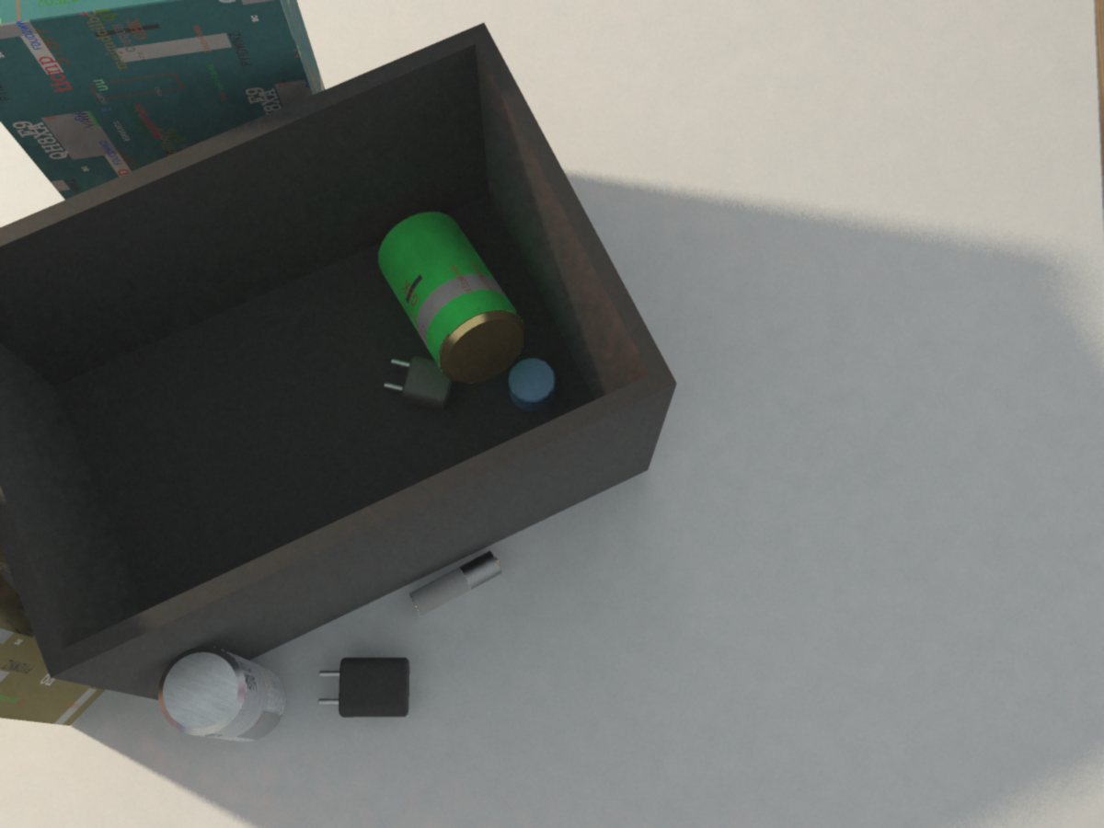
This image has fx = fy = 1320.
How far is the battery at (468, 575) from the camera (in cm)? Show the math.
Physical size ≈ 6.5 cm
Edges: (415, 604), (498, 560)
Apparent size = sqrt((498 - 415)^2 + (604 - 560)^2) = 94 px
Distance = focal length * physical size / apparent size = 1320 * 6.5 / 94 = 91.3 cm
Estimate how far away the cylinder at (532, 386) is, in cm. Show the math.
Physical size ≈ 3.8 cm
Edges: (532, 358), (532, 410)
Apparent size = 410 - 358 = 52 px
Distance = focal length * physical size / apparent size = 1320 * 3.8 / 52 = 96.5 cm
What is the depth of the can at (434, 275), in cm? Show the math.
Physical size ≈ 13.3 cm
Edges: (399, 222), (500, 373)
Apparent size = sqrt((500 - 399)^2 + (373 - 222)^2) = 182 px
Distance = focal length * physical size / apparent size = 1320 * 13.3 / 182 = 96.5 cm
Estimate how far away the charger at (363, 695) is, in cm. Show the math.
Physical size ≈ 4.0 cm
Edges: (363, 658), (363, 717)
Apparent size = 717 - 658 = 59 px
Distance = focal length * physical size / apparent size = 1320 * 4.0 / 59 = 89.5 cm
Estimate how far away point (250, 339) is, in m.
0.990
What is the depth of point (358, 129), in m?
0.842
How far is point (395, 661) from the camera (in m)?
0.910
